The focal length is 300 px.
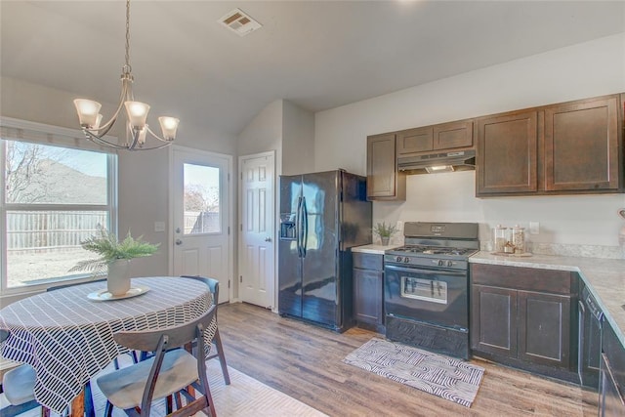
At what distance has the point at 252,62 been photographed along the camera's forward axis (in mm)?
3160

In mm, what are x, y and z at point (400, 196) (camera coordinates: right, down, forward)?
(1038, -138, 3545)

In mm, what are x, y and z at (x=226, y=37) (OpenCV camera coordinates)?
(-788, -1559, 2754)

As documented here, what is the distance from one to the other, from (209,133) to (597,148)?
4148mm

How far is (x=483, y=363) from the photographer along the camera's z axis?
263cm

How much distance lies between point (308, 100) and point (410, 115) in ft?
4.44

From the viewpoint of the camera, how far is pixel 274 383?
2375 mm

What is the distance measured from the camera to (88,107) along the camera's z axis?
174cm

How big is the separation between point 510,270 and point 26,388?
3.22 metres

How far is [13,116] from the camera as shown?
8.70 ft

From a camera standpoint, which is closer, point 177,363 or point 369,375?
point 177,363

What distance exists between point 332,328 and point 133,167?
2.90 metres

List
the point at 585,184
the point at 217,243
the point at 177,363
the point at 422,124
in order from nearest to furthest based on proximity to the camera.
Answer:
1. the point at 177,363
2. the point at 585,184
3. the point at 422,124
4. the point at 217,243

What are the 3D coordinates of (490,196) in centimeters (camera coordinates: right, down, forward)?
(172, -11, 291)

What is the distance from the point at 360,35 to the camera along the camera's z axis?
2.68 meters

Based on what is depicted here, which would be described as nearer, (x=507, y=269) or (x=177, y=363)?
(x=177, y=363)

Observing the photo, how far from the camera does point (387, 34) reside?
2.66 meters

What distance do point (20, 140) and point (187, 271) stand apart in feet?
6.96

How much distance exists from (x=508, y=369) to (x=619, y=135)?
2.07 m

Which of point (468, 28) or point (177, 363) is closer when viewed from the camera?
point (177, 363)

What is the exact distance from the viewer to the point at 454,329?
273cm

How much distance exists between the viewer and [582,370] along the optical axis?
2.07 meters

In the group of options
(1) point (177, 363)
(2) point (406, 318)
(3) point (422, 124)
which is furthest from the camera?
(3) point (422, 124)
